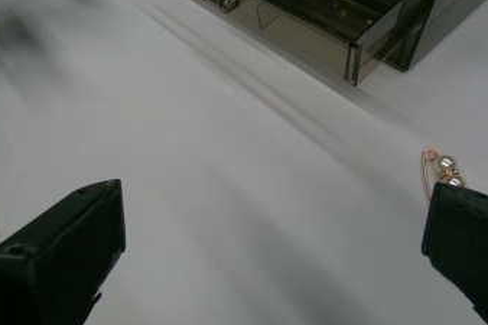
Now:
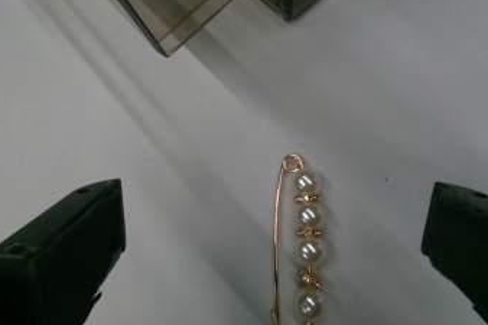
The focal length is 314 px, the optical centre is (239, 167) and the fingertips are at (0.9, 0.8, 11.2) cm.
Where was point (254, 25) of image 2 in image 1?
[380, 76]
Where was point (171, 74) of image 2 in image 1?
[329, 109]
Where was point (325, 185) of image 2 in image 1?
[459, 165]
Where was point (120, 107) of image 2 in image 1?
[296, 129]
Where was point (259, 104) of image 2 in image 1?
[397, 122]
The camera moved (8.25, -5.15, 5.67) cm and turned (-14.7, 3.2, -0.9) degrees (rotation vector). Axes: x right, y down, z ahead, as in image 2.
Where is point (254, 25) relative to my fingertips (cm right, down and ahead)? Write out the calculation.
Same point in image 1: (380, 76)
Lens distortion: small
With the camera's turn undone = (380, 76) rotated by (14.7, -3.2, 0.9) degrees = (376, -14)
Shift in x = 376 - 254 = 122 px
Pixels from centre = 376 - 239 = 137 px
Depth = (focal length * move right - pixels from centre * move ahead) / shift = (314 * 8.25 - 137 * 5.67) / 122 = (2590.5 - 776.79) / 122 = 1813.71 / 122 = 14.9 cm
Right of the camera = (x - centre x) * depth / focal length = (254 - 239) * 14.9 / 314 = 0.7 cm
Down from the camera = (y - centre y) * depth / focal length = (25 - 167) * 14.9 / 314 = -6.7 cm
Offset = (right, down, depth) - fingertips = (0.7, -6.7, 14.9) - (0.9, 0.8, 11.2) = (-0.2, -7.5, 3.7) cm
Is that point where the fingertips would close? no
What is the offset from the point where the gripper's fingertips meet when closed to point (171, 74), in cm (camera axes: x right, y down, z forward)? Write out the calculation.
Same point in image 1: (329, 109)
Lens distortion: small
With the camera's turn undone = (329, 109) rotated by (14.7, -3.2, 0.9) degrees = (319, 23)
Shift in x = 319 - 171 = 148 px
Pixels from centre = 319 - 239 = 80 px
Depth = (focal length * move right - pixels from centre * move ahead) / shift = (314 * 8.25 - 80 * 5.67) / 148 = (2590.5 - 453.6) / 148 = 2136.9 / 148 = 14.4 cm
Right of the camera = (x - centre x) * depth / focal length = (171 - 239) * 14.4 / 314 = -3.1 cm
Down from the camera = (y - centre y) * depth / focal length = (74 - 167) * 14.4 / 314 = -4.3 cm
Offset = (right, down, depth) - fingertips = (-3.1, -4.3, 14.4) - (0.9, 0.8, 11.2) = (-4.0, -5.1, 3.2) cm
Is that point where the fingertips would close? no
